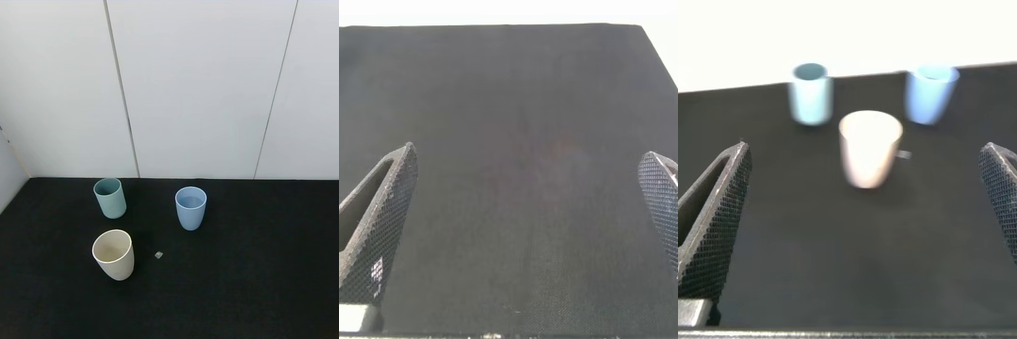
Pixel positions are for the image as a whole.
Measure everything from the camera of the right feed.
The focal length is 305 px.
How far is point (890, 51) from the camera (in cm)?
73.0
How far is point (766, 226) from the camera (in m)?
0.43
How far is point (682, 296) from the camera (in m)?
0.07
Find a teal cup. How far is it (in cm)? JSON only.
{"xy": [811, 92], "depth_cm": 53.6}
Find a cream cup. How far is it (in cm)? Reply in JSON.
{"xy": [870, 149], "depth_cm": 41.3}
